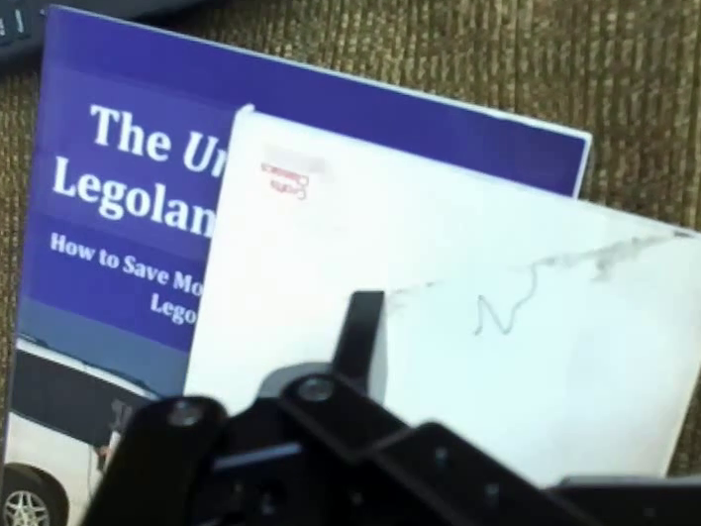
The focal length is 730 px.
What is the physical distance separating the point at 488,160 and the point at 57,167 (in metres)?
0.128

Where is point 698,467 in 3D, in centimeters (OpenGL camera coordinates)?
(8.0, -4.7, -16.0)

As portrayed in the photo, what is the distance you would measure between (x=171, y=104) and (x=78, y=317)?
7.3 centimetres

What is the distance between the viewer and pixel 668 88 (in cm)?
15.3

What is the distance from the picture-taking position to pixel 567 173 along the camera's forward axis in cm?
16.2

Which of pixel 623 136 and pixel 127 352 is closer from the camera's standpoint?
pixel 623 136

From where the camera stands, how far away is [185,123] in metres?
0.205

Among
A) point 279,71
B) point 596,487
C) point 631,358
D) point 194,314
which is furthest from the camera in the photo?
point 194,314

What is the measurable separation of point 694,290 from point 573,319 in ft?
0.090

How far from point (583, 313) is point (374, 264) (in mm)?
54

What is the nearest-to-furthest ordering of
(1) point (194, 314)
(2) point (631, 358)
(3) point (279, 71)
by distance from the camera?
(2) point (631, 358) → (3) point (279, 71) → (1) point (194, 314)

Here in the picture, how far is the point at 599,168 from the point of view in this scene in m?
0.164

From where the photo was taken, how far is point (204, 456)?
0.103 metres

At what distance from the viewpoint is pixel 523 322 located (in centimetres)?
16.9

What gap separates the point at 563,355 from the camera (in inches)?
6.53

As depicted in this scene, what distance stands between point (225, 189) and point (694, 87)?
121 millimetres

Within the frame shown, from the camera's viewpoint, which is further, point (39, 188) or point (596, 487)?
point (39, 188)

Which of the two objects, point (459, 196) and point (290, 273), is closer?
point (459, 196)

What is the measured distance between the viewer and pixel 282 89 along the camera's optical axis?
0.192 m

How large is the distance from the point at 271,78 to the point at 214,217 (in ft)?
0.136

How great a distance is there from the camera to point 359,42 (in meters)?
0.193

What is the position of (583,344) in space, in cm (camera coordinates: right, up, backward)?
(5.4, -1.9, -16.4)

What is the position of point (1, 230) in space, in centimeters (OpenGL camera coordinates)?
(-12.2, 1.2, -27.4)
